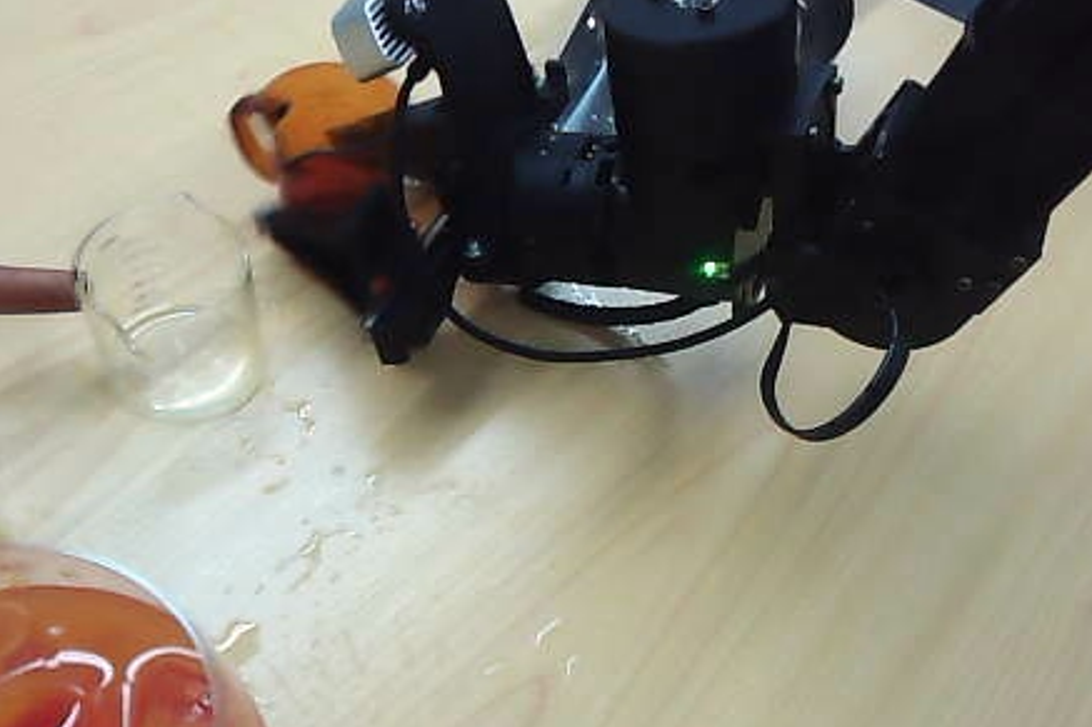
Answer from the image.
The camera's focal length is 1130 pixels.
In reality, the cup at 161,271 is 6.9 cm wide.
